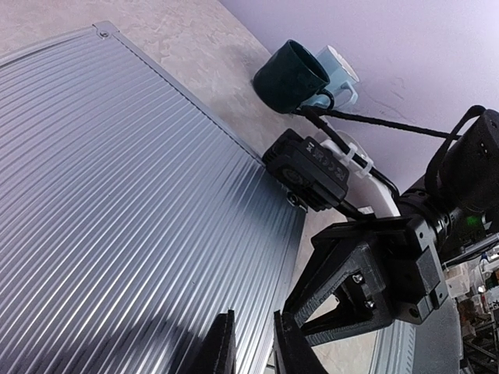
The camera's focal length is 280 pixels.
gripper has to go right for the dark mug?
Yes.
How much farther forward along the approach axis is the dark mug than the fingertips? Answer in mm. A rough figure will do.
322 mm.
